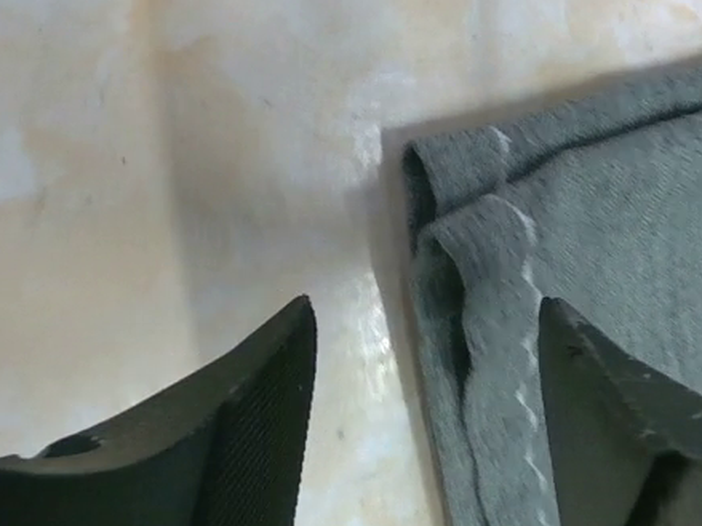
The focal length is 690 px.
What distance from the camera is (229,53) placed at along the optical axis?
150 mm

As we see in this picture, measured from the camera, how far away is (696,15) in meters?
0.191

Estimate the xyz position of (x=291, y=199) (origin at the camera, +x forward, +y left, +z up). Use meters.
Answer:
(0.163, 0.013, 0.015)

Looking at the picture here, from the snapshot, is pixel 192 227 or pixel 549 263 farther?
pixel 549 263

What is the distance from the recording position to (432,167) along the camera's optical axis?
170 mm

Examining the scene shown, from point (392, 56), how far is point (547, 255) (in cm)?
7.0

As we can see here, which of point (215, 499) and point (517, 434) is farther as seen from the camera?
point (517, 434)

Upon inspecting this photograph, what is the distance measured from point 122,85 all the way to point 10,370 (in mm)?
63

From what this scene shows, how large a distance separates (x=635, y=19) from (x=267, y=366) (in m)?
0.147

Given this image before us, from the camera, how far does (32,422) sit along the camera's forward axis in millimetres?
157

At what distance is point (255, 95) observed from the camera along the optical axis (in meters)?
0.154

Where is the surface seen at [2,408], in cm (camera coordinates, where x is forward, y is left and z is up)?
(15.4, 7.2, -3.0)

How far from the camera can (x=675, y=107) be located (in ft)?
0.645

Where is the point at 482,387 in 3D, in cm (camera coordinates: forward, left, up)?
(19.7, -3.8, -3.6)

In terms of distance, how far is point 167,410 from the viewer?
0.300 ft

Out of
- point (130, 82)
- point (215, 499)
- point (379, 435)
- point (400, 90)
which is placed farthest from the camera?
point (379, 435)

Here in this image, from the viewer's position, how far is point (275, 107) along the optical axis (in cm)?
15.6

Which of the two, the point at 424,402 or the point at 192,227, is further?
the point at 424,402

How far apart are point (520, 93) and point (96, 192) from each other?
0.346 ft

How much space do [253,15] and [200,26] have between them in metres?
0.011

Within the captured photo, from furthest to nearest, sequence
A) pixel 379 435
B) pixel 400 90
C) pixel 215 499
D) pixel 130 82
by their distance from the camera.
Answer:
pixel 379 435
pixel 400 90
pixel 130 82
pixel 215 499

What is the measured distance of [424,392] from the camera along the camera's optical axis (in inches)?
7.56

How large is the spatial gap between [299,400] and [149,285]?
48mm
